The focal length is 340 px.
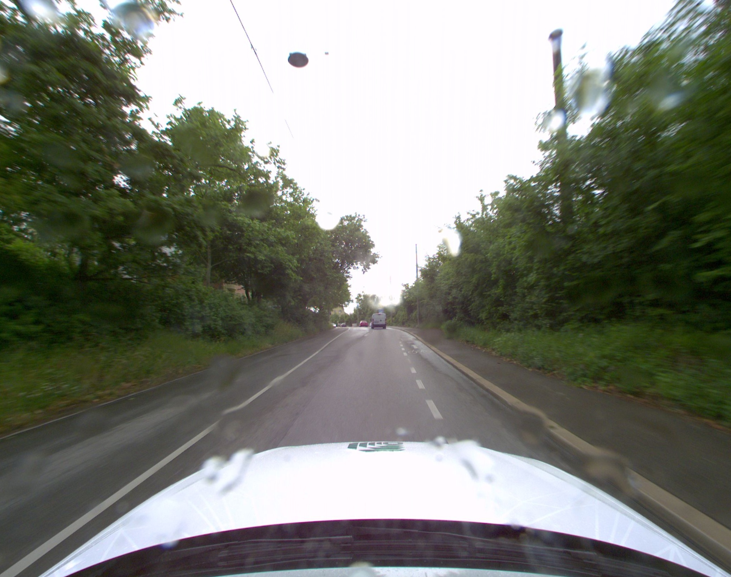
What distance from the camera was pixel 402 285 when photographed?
2222 inches

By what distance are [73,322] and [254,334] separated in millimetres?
10670

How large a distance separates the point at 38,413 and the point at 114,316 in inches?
204

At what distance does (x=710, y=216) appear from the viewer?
17.2 ft

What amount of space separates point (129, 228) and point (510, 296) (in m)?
11.9

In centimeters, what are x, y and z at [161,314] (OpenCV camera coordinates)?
(-796, 102, 1328)

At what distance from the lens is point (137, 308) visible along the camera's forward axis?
448 inches

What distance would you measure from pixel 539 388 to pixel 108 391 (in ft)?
30.2

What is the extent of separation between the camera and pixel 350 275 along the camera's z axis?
49309 mm

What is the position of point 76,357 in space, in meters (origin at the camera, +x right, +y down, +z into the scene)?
(-7.40, 1.76, 8.67)

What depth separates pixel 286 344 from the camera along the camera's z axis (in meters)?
22.7

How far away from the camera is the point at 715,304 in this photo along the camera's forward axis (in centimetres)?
537

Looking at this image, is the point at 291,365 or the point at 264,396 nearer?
the point at 264,396

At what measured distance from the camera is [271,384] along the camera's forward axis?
8.00 meters

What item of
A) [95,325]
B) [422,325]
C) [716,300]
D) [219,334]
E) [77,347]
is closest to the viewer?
[716,300]

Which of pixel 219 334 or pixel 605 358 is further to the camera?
pixel 219 334

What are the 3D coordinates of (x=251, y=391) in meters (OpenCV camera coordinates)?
(-2.54, 2.27, 7.42)

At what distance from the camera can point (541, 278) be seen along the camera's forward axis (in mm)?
8759

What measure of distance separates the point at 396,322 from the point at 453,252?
155ft

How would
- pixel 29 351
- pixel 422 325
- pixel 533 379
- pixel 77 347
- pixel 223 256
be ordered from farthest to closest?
1. pixel 422 325
2. pixel 223 256
3. pixel 77 347
4. pixel 29 351
5. pixel 533 379

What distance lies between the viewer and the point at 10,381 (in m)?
6.44

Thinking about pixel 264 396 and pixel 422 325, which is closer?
pixel 264 396

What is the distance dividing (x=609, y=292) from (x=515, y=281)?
5521mm
